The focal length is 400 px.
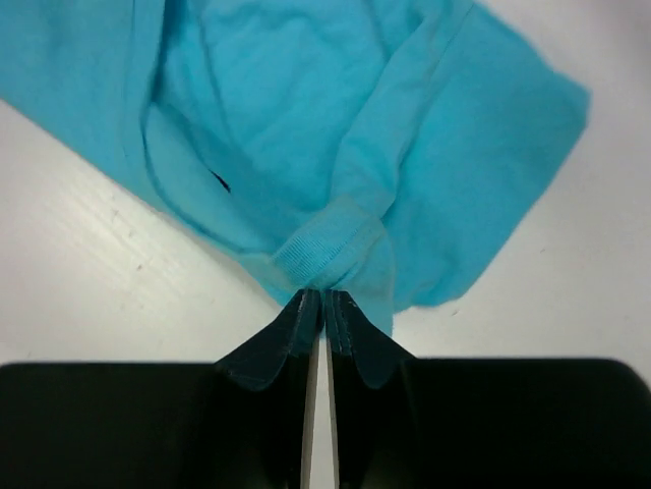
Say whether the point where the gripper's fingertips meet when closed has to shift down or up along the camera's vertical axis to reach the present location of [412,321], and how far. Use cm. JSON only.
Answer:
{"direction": "down", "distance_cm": 2.9}

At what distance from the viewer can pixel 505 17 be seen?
0.779 ft

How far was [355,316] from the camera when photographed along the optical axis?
11.0 cm

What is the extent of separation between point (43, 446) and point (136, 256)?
233mm

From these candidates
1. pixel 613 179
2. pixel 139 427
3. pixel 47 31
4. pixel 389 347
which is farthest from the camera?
pixel 613 179

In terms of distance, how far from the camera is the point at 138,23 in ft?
0.715

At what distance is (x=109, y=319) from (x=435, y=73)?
9.75 inches

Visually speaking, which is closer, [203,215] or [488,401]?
[488,401]

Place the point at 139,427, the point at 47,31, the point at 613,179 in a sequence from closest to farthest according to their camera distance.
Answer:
the point at 139,427, the point at 47,31, the point at 613,179

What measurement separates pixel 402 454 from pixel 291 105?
0.218m

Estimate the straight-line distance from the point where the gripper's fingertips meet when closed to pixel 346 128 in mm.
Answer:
124

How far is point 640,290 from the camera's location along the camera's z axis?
0.262m

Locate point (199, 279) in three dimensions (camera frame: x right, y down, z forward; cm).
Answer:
(-7.5, 2.3, 24.7)

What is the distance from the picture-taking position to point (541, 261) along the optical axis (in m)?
0.256

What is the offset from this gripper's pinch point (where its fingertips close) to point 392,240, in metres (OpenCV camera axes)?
(0.041, -0.022, 0.089)

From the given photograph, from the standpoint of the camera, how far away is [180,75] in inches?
9.07

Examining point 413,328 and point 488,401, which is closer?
point 488,401

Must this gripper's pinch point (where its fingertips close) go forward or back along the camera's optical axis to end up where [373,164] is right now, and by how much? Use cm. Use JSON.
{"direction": "forward", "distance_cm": 8.0}

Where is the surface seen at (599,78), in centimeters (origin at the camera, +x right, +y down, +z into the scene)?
(17.1, -10.1, 24.4)

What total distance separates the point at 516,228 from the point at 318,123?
0.140 m

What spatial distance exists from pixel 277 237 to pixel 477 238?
0.402 ft

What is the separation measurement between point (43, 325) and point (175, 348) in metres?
0.082

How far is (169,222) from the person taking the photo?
0.793 feet

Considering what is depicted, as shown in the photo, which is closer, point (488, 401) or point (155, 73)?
point (488, 401)

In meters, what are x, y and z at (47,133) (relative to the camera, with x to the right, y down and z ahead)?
(-0.161, -0.064, 0.232)

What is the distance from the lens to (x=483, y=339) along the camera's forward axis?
0.855 feet

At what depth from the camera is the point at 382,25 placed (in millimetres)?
234
